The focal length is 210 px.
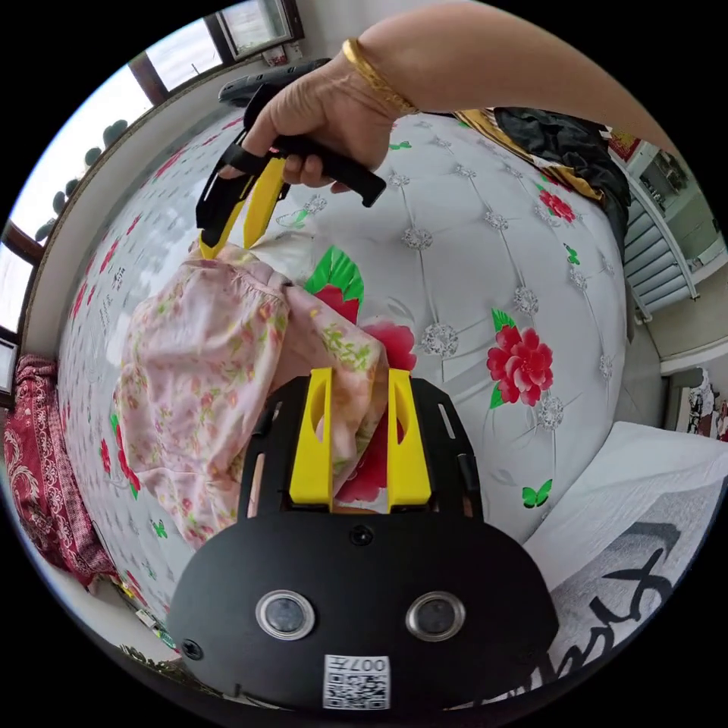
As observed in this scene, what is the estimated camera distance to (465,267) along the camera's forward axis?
0.602ft

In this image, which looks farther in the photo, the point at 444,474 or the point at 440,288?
the point at 440,288

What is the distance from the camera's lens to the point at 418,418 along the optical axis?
0.292 feet

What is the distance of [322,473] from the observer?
6.7 cm

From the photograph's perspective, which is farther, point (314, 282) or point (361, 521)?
point (314, 282)

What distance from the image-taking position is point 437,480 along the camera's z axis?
6.6 cm

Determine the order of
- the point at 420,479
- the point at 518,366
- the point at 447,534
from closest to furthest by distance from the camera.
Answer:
the point at 447,534
the point at 420,479
the point at 518,366

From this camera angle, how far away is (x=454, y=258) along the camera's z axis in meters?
0.19

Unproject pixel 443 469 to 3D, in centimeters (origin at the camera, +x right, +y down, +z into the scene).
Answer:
(2.7, 3.5, 7.0)

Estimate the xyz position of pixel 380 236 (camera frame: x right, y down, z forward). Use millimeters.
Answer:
(13, -142, 200)

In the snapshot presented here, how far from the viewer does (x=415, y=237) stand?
19.4cm

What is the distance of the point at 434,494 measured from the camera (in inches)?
2.45

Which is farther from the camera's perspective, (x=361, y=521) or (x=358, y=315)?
(x=358, y=315)

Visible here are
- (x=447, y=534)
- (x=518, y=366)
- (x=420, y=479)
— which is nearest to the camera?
(x=447, y=534)

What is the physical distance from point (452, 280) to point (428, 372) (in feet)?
0.30

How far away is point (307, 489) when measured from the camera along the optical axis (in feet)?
0.20

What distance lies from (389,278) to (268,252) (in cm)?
15.2

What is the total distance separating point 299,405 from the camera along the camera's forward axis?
0.09 metres

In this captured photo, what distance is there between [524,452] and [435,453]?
0.16 meters

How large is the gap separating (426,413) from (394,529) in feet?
0.18

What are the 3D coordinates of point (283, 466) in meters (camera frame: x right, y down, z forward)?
(-0.030, 0.034, 0.068)

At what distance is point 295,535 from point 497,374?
19.0 centimetres

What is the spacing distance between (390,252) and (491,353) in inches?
5.47
